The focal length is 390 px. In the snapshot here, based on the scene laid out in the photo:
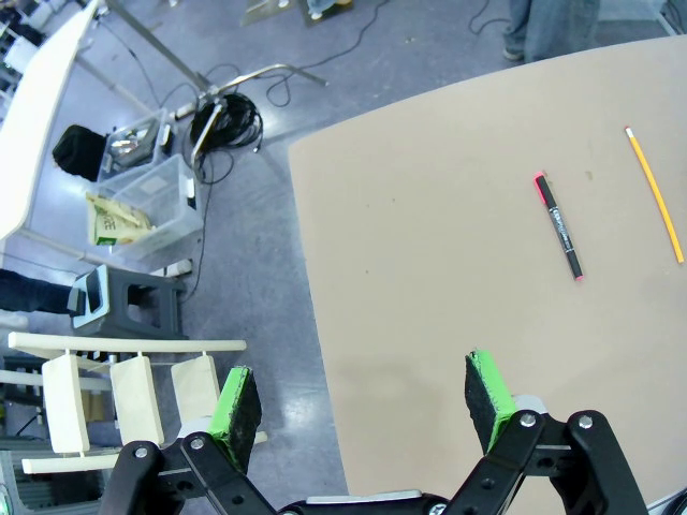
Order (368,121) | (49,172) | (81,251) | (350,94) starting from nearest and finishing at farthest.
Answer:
1. (368,121)
2. (81,251)
3. (350,94)
4. (49,172)

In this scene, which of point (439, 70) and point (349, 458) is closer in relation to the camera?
point (349, 458)

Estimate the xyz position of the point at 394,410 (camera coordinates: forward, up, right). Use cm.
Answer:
(41.6, -16.7, 5.9)

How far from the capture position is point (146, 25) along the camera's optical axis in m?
2.718

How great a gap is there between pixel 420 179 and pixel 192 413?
49.61 inches

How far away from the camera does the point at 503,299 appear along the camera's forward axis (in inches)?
15.92

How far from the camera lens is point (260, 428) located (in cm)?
136.2

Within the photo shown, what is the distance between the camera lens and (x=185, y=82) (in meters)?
2.189

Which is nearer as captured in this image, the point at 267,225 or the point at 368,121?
the point at 368,121

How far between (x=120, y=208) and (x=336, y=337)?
5.701ft

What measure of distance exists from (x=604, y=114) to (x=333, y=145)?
1.251 feet

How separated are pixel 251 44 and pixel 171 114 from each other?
2.097ft

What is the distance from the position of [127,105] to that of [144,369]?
2114mm

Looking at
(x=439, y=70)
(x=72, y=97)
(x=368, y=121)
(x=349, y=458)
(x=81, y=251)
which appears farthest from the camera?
(x=72, y=97)

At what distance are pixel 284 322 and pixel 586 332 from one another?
1.208 metres

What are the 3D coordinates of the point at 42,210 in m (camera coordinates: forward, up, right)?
(2.473, 0.417, -2.432)

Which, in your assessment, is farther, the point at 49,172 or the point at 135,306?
the point at 49,172

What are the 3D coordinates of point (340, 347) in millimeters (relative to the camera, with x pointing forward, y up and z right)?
(457, -101, -2)

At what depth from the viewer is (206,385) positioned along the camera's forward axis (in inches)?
51.81

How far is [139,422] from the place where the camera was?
111.9cm

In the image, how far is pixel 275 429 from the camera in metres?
1.342

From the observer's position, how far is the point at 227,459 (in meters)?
0.090

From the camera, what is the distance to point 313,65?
179.0cm
